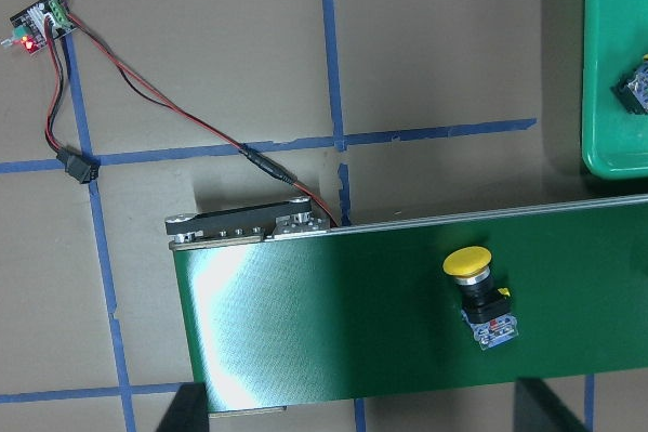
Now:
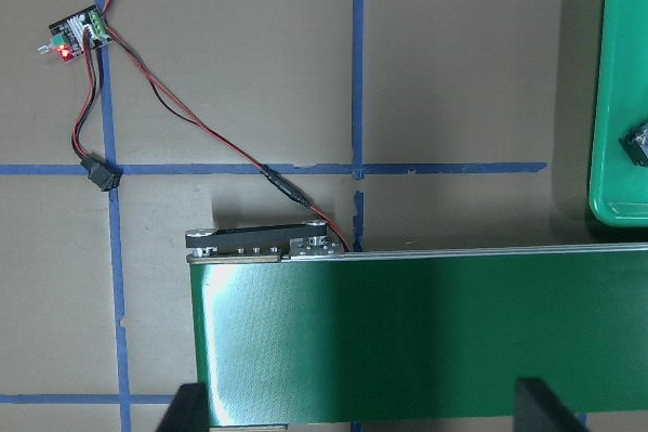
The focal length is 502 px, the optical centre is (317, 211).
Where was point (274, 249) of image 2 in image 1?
[257, 229]
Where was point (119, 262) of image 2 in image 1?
[106, 255]
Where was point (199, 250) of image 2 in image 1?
[181, 236]
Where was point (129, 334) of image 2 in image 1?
[123, 325]
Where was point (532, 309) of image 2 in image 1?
[528, 270]
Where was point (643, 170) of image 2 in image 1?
[637, 118]
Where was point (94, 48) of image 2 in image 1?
[58, 37]
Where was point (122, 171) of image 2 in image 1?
[100, 162]
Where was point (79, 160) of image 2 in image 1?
[55, 154]
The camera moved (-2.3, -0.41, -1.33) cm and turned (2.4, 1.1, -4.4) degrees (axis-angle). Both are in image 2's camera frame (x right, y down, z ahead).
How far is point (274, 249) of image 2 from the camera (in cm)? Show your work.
Same point in image 1: (257, 229)
Lens distortion: small
With the camera's turn undone = (257, 229) rotated by (-2.4, -1.1, 4.4) degrees = (245, 245)
Disparity in x = 245 − 274 = -29 px
Pixels from centre = 245 − 317 = -72 px
Depth = (focal length × move right − pixels from centre × move ahead) ÷ disparity = (502 × (-2.3) − (-72) × (-1.33)) ÷ (-29) = (-1154.6 − 95.76) ÷ (-29) = -1250.36 ÷ (-29) = 43.1 cm
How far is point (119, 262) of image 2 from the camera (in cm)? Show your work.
Same point in image 1: (106, 255)
Lens distortion: small
With the camera's turn undone = (106, 255) rotated by (-2.4, -1.1, 4.4) degrees = (90, 260)
Disparity in x = 90 − 119 = -29 px
Pixels from centre = 90 − 317 = -227 px
Depth = (focal length × move right − pixels from centre × move ahead) ÷ disparity = (502 × (-2.3) − (-227) × (-1.33)) ÷ (-29) = (-1154.6 − 301.91) ÷ (-29) = -1456.51 ÷ (-29) = 50.2 cm
